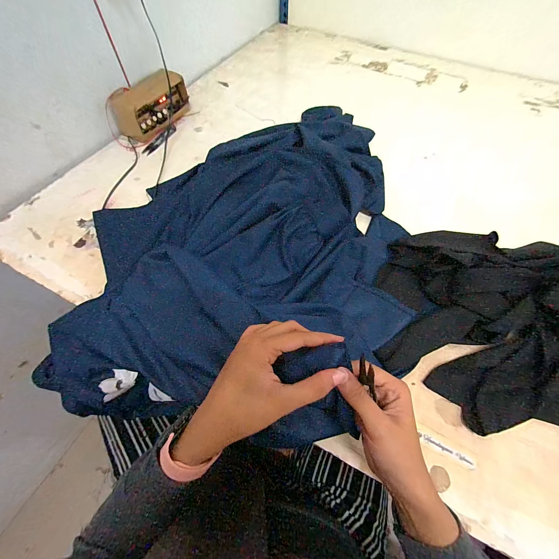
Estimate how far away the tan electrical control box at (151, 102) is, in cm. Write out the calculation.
Edges: (115, 124), (187, 90)
Physical span ≈ 19.3 cm
Span in the image = √((187 - 115)² + (124 - 90)²) = 80 px
Focal length ≈ 260 px
Distance = focal length · physical span / span in the image = 260 · 19.3 / 80 = 62.7 cm
